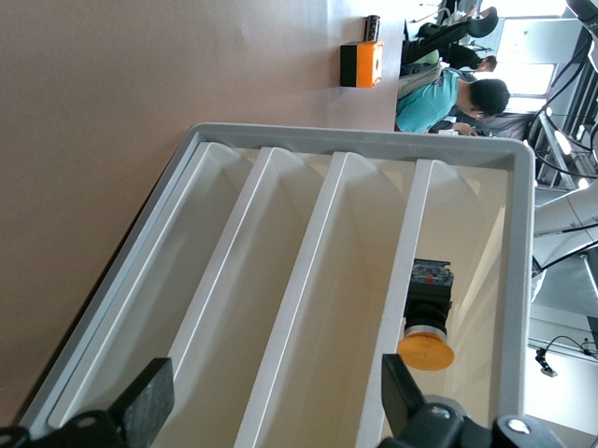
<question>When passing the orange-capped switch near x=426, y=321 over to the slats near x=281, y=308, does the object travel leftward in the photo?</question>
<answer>Yes</answer>
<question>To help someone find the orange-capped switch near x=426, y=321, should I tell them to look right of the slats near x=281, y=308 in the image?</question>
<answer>Yes</answer>
